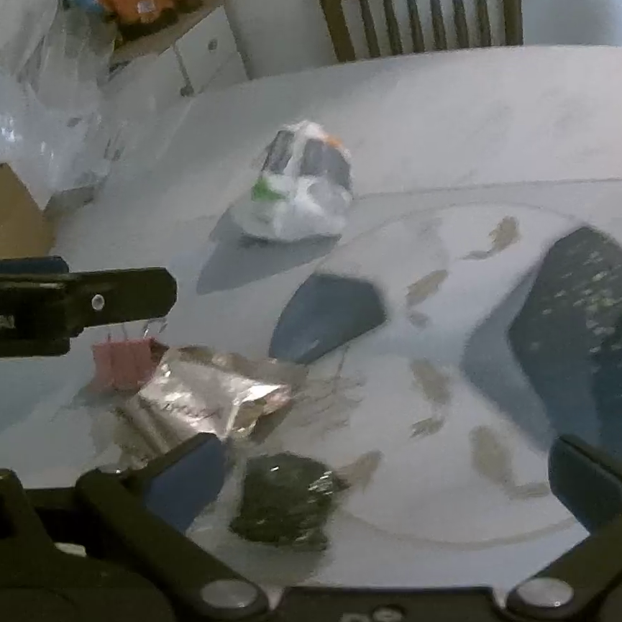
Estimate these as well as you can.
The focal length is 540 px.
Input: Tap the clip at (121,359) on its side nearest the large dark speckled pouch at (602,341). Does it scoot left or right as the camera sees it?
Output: Left.
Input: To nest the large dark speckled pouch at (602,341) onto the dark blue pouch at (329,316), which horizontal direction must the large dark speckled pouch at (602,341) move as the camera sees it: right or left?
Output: Left.
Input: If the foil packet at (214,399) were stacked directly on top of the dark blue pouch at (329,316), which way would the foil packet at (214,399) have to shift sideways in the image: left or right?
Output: Right.
